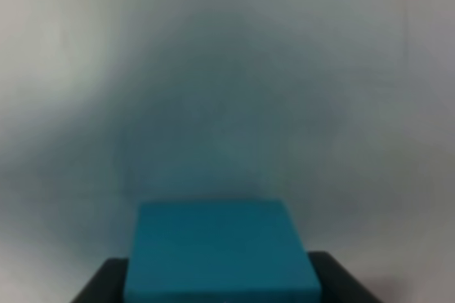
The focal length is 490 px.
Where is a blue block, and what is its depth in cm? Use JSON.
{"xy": [221, 278], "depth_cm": 10.4}
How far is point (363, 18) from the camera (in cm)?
12.0
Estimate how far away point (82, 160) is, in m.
0.129
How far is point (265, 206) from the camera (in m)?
0.133
